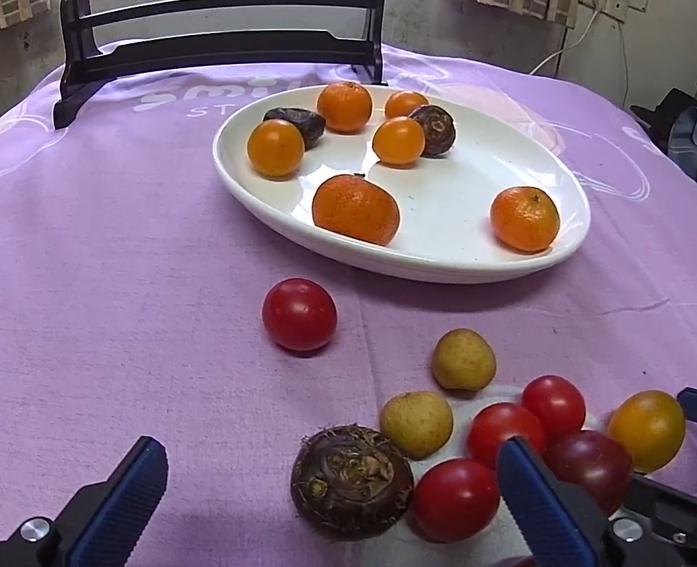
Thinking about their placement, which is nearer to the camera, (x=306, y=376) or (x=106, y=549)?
(x=106, y=549)

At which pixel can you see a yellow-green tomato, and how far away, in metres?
[645, 429], 0.139 metres

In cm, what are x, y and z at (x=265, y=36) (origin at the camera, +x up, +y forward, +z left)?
(27.7, 40.9, 8.8)

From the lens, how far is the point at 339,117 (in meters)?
0.322

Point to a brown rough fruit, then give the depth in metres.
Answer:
(351, 482), 0.126 metres

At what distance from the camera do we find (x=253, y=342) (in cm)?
18.3

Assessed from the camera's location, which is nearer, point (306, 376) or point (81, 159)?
point (306, 376)

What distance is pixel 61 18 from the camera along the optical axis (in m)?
0.313

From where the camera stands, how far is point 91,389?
0.153 metres

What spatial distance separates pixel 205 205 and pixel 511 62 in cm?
110.0

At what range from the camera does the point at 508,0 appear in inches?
28.57

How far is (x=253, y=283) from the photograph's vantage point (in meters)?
0.209

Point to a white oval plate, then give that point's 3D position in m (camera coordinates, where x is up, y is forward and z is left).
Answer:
(474, 204), at (0.056, 0.279, -0.086)

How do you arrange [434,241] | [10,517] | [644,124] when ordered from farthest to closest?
[644,124] → [434,241] → [10,517]

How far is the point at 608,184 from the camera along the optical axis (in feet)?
1.138

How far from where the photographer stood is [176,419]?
0.498 ft

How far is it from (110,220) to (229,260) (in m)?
0.091

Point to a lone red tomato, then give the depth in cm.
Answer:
(299, 314), 17.0 cm

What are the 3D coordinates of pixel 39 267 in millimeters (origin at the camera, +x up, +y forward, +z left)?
(14, 199, 179)

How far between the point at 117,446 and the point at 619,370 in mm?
248

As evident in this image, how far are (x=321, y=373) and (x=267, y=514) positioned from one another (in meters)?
0.064
